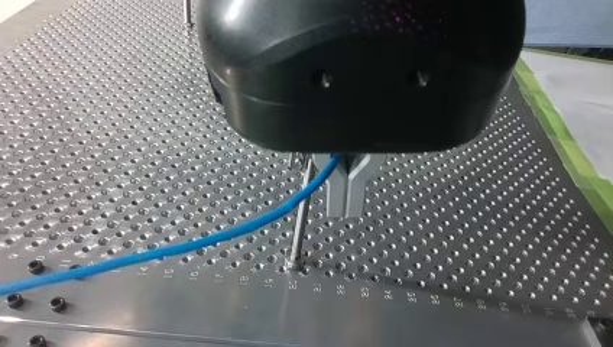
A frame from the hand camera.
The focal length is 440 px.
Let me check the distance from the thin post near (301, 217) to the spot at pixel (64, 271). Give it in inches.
roughly 7.3 in
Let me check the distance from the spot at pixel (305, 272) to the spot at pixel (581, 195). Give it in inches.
roughly 14.0 in
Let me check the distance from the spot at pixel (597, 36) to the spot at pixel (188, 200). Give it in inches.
roughly 36.2 in
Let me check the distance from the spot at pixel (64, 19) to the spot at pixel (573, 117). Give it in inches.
roughly 31.4 in
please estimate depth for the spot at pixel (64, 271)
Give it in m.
The camera is 0.338 m from the spot at pixel (64, 271).
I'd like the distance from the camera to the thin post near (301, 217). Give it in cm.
The thin post near (301, 217) sits about 34.1 cm away.
